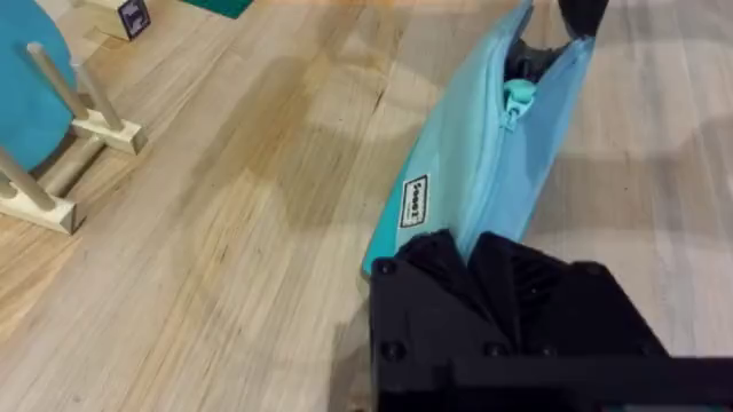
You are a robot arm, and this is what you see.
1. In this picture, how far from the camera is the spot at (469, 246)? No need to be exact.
About 20 centimetres from the camera.
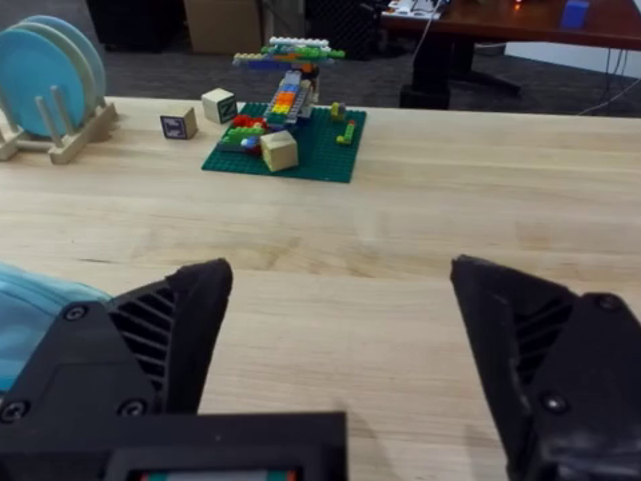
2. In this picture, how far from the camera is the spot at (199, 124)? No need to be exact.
About 60 centimetres from the camera.
